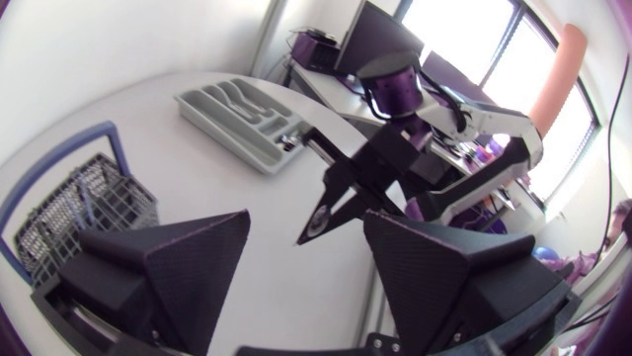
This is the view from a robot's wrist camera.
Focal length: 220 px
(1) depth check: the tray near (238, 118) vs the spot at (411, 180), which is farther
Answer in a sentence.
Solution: It's the spot at (411, 180).
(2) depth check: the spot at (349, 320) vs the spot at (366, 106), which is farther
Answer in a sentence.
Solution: It's the spot at (366, 106).
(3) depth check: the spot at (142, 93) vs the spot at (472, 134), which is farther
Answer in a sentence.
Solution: It's the spot at (142, 93).
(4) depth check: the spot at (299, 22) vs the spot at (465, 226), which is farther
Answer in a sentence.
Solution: It's the spot at (299, 22).
